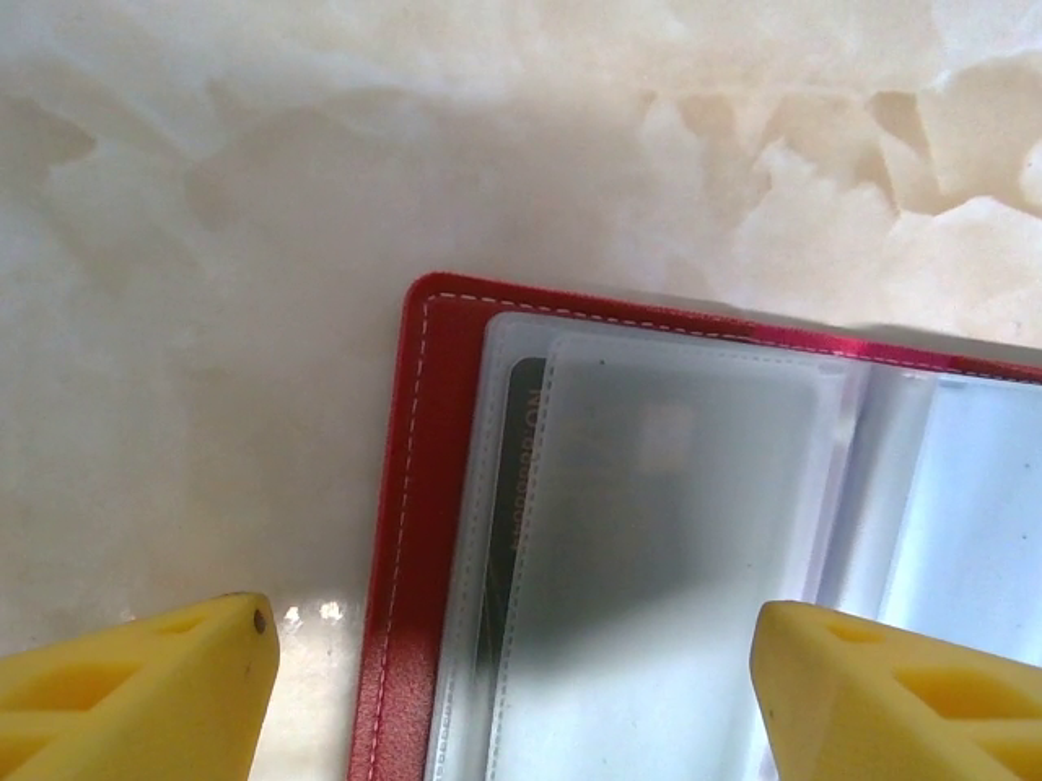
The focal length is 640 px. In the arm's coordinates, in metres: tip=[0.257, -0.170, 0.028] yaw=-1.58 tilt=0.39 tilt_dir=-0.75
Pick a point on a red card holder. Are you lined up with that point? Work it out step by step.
Red card holder: pixel (450, 308)
Going straight down, the gripper lands at: (494, 588)
Offset right in the picture: about -0.007 m
Offset up in the picture: about 0.046 m
Picture right, in the arm's axes = (cos(yaw), sin(yaw)) = (cos(-1.58), sin(-1.58)) = (-0.009, -1.000)
Picture up, in the arm's axes = (-sin(yaw), cos(yaw)) = (1.000, -0.009)
Move = offset right * picture right + offset up * picture up = -0.007 * (-0.009, -1.000) + 0.046 * (1.000, -0.009) = (0.046, 0.007) m
Target = tip + move = (0.257, -0.170) + (0.046, 0.007) = (0.303, -0.163) m
Length of the move = sqrt(0.046^2 + 0.007^2) = 0.047 m
Lined up (within 0.02 m)? 0.047 >= 0.02, so no
